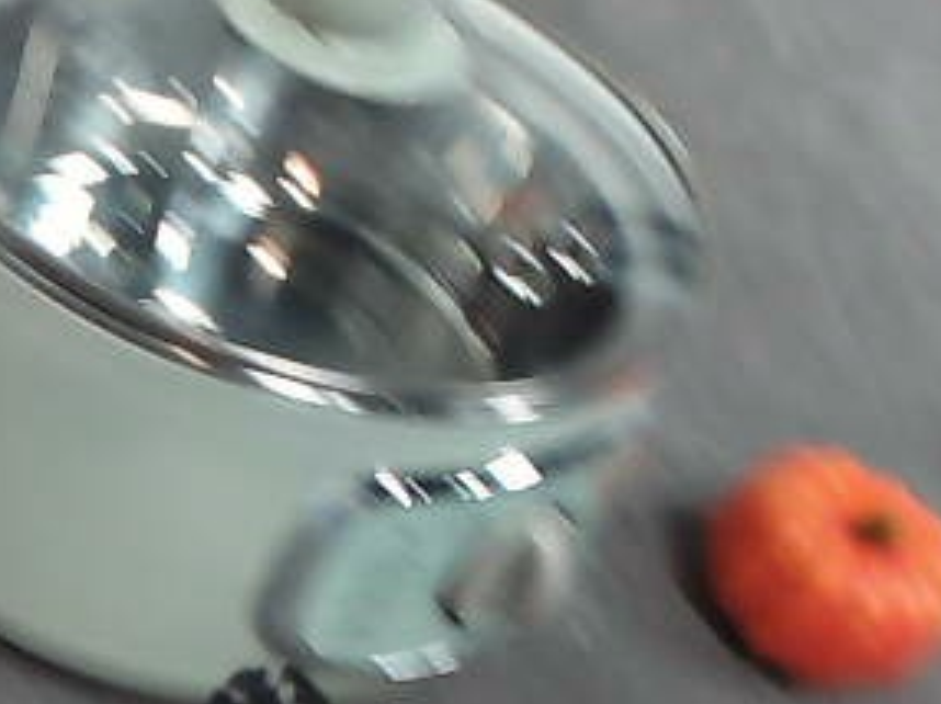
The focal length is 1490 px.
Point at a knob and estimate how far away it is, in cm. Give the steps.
Position in the image: (518, 570)
Edge pixels: (468, 626), (570, 524)
Apparent size = sqrt((570 - 468)^2 + (626 - 524)^2) = 144 px
Physical size ≈ 3.7 cm
Depth = focal length * physical size / apparent size = 1490 * 3.7 / 144 = 38.3 cm
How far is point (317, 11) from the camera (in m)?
0.38
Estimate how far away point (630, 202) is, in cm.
46.2
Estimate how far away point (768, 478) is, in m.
0.51
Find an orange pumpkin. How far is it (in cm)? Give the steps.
Position in the image: (840, 577)
Edge pixels: (745, 483), (924, 662)
Apparent size = sqrt((924 - 745)^2 + (662 - 483)^2) = 253 px
Physical size ≈ 7.9 cm
Depth = focal length * physical size / apparent size = 1490 * 7.9 / 253 = 46.5 cm
